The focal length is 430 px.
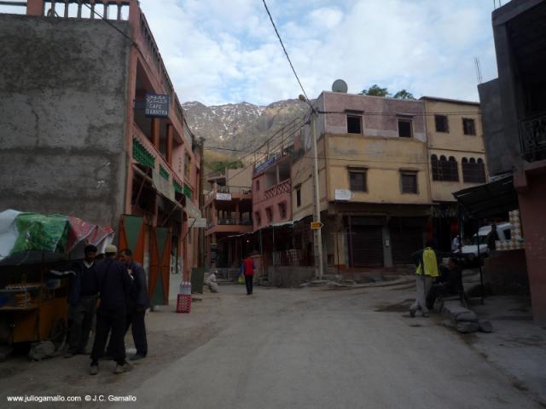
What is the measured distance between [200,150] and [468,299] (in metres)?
13.2

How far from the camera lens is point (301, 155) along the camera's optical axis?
29547 millimetres

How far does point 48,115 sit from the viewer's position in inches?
401

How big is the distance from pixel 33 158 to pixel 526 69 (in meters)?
12.3

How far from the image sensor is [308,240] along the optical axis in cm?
2580

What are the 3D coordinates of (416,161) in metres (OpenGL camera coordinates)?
(8.72, 2.61, -26.23)

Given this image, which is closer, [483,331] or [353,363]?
[353,363]

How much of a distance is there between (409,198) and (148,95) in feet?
60.3

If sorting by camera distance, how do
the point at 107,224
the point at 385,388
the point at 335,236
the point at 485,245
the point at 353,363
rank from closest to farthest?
the point at 385,388 < the point at 353,363 < the point at 107,224 < the point at 485,245 < the point at 335,236

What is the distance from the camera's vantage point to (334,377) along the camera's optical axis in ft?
17.4

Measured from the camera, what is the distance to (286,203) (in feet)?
108

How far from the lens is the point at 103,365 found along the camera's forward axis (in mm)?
6336

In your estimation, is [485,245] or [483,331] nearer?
[483,331]

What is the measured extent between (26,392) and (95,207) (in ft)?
17.5

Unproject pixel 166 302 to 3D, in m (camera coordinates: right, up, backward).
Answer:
(-3.02, -2.80, -12.30)

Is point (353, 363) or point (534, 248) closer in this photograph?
point (353, 363)

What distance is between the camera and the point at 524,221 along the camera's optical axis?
9.23 m

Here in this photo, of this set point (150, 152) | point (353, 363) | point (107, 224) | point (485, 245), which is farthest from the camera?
point (485, 245)

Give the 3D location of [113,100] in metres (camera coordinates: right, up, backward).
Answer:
(-3.84, 2.50, -10.44)

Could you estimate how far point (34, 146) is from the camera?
32.9 ft

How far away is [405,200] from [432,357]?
66.2ft

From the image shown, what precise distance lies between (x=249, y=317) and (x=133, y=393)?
6588 mm

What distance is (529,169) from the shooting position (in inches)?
354
